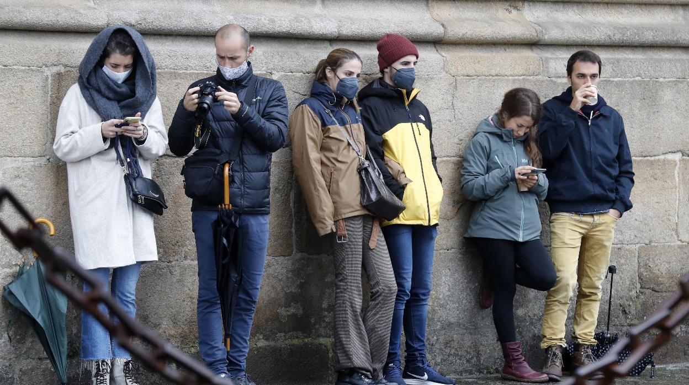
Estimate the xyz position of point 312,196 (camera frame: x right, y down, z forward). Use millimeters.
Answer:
(-172, 22, 9117)

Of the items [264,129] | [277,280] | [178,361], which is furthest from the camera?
[277,280]

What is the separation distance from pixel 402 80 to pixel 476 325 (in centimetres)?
213

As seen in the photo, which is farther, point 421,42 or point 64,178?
point 421,42

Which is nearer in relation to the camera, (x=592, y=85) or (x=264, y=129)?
(x=264, y=129)

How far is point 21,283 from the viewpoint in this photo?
8680 millimetres

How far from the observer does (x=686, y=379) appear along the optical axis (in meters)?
11.2

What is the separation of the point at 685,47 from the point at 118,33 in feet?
17.6

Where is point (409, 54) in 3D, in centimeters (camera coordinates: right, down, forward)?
(39, -82, 992)

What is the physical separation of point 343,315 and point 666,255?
3.68 m

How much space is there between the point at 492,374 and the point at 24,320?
3551 millimetres

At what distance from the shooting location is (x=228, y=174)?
335 inches

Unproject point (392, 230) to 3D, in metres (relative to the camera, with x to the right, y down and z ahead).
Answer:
(0.28, 0.22, 9.71)

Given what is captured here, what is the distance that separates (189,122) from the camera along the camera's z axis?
8.44 metres

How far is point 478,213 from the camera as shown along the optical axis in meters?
10.7

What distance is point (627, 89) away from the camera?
1185cm

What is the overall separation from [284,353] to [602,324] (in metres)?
2.75

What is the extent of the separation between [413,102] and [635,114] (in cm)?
239

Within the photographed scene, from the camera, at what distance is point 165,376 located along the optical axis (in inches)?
103

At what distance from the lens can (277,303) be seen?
1024 centimetres

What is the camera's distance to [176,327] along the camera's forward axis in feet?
32.0

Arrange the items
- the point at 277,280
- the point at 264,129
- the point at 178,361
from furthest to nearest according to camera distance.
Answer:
the point at 277,280 > the point at 264,129 > the point at 178,361

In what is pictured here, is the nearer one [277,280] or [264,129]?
[264,129]
